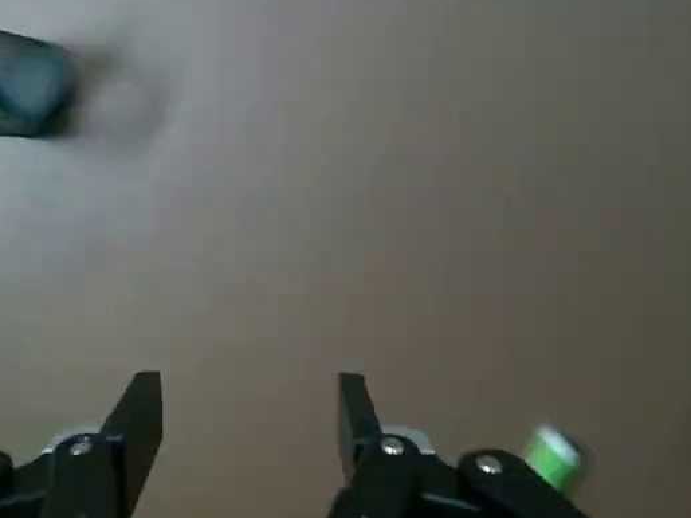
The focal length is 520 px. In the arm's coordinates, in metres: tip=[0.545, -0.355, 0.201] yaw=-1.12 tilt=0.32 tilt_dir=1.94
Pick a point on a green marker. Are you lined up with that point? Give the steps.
Green marker: pixel (550, 455)
Going straight down, the gripper lands at: (363, 266)
Offset right in the picture ~ 0.116 m
Offset up in the picture ~ -0.112 m
Picture right, in the arm's axes = (cos(yaw), sin(yaw)) = (cos(-1.12), sin(-1.12)) = (0.436, -0.900)
Picture up, in the arm's axes = (-sin(yaw), cos(yaw)) = (0.900, 0.436)
Move = offset right * picture right + offset up * picture up = 0.116 * (0.436, -0.900) + (-0.112) * (0.900, 0.436) = (-0.050, -0.153) m
New position = tip + move = (0.545, -0.355) + (-0.050, -0.153) = (0.495, -0.508) m
Distance to move = sqrt((-0.050)**2 + (-0.153)**2) = 0.161 m
Lined up (within 0.02 m)? 0.161 >= 0.02, so no
